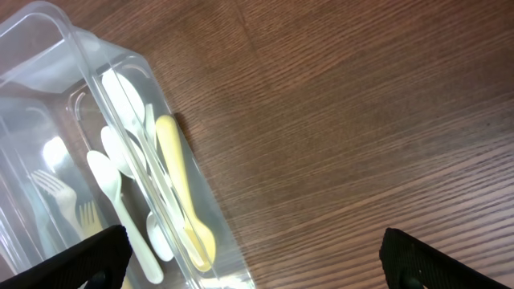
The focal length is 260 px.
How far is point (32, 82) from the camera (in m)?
0.23
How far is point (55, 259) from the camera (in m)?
0.07
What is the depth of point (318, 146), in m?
0.24
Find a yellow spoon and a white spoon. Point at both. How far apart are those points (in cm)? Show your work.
Yellow spoon: pixel (166, 128), depth ≈ 24.8 cm
White spoon: pixel (106, 173), depth ≈ 26.8 cm
Difference across the image ≈ 8.3 cm
Depth difference = 26.8 - 24.8 = 2.0 cm
Distance = sqrt(difference across the image^2 + depth difference^2) = sqrt(8.3^2 + 2.0^2) = 8.5 cm
